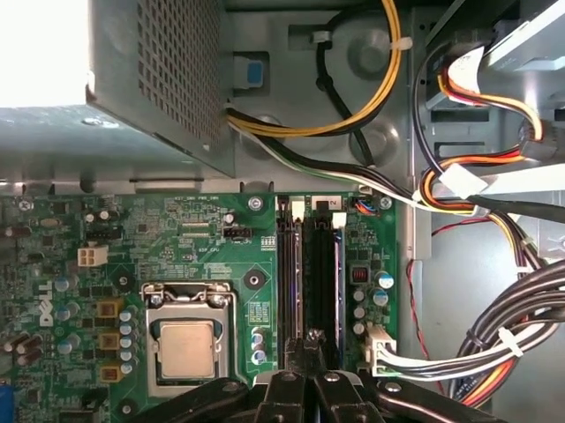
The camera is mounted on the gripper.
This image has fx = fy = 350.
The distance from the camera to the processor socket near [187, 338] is 194 mm.
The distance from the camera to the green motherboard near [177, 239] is 198 mm.
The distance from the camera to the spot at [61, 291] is 199 mm.
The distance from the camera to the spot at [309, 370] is 121 mm.
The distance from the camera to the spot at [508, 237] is 162 mm.
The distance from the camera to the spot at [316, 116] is 205 mm.
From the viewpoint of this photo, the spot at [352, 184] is 197 mm away.
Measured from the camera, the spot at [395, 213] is 196 mm away.
